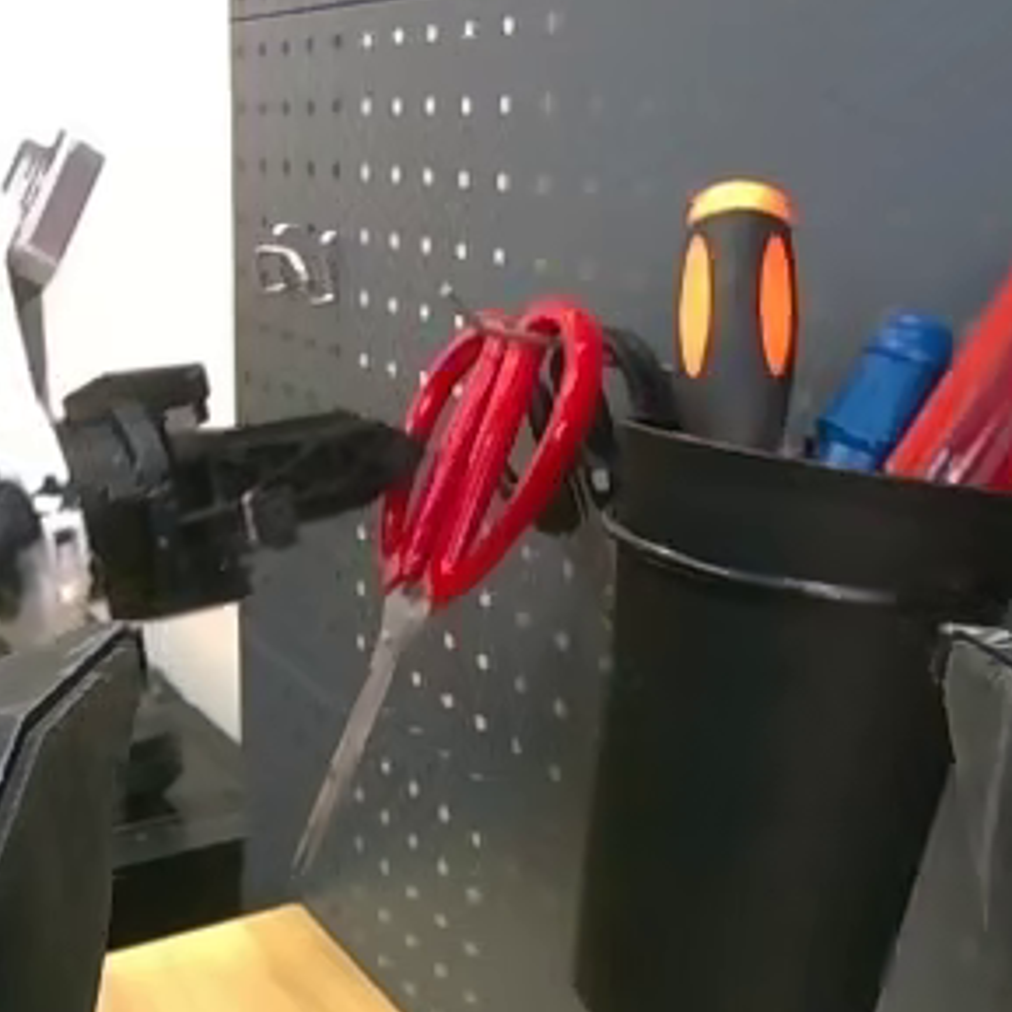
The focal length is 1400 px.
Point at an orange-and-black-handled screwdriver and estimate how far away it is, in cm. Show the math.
Location: (740, 264)
Endpoints: (681, 315), (796, 315)
Apparent size = 796 - 681 = 115 px
True size: about 2.3 cm
Distance from the camera = focal length * true size / apparent size = 1400 * 2.3 / 115 = 28.0 cm
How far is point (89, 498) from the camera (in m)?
0.34
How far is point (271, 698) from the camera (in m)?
0.68
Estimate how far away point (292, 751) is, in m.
0.67
